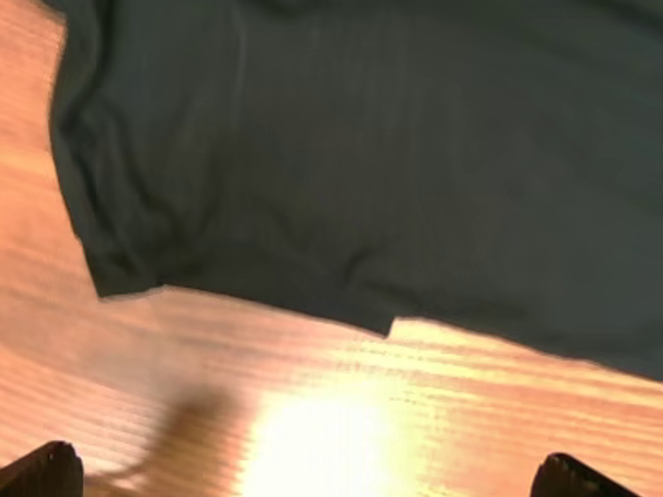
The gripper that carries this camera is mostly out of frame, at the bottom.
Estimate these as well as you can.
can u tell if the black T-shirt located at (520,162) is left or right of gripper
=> right
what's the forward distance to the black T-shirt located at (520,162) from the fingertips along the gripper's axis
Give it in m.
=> ~0.243 m
